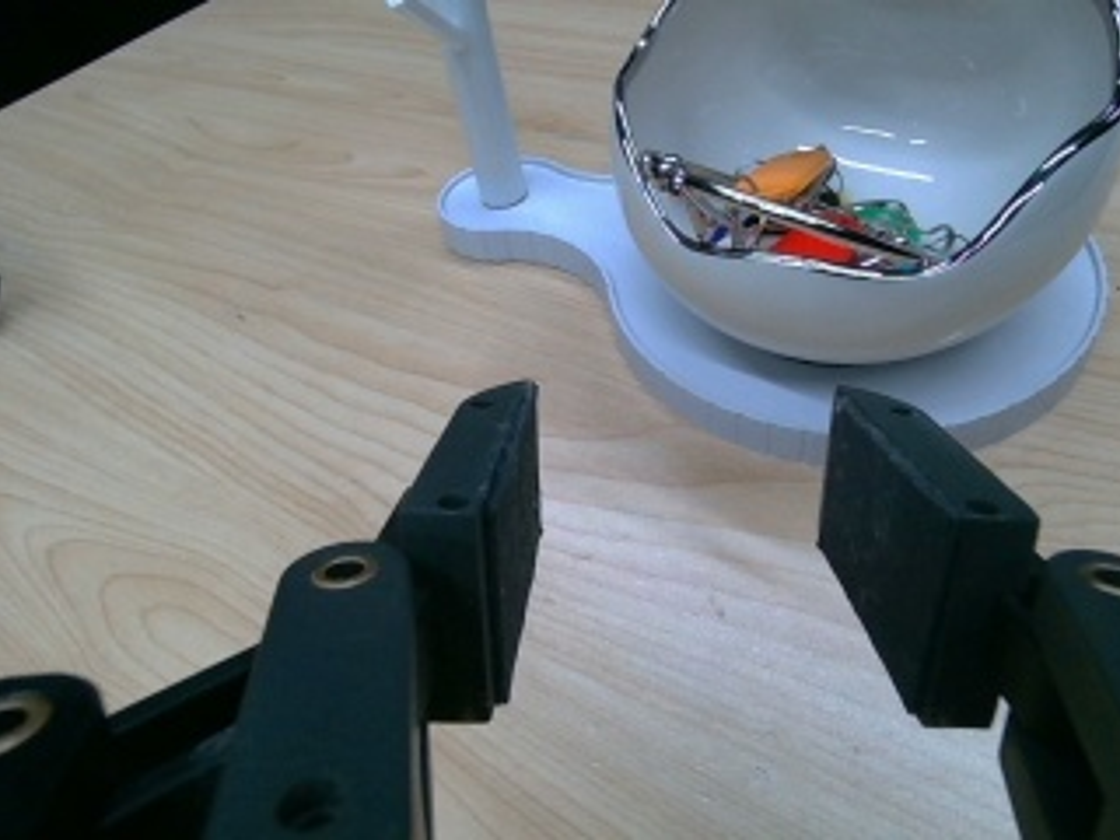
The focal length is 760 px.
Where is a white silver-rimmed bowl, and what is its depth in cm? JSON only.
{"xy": [960, 96], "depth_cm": 24.0}
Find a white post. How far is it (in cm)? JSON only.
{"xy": [491, 152], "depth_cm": 30.4}
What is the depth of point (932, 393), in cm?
22.4
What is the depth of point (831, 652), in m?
0.192
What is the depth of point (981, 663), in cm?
7.7
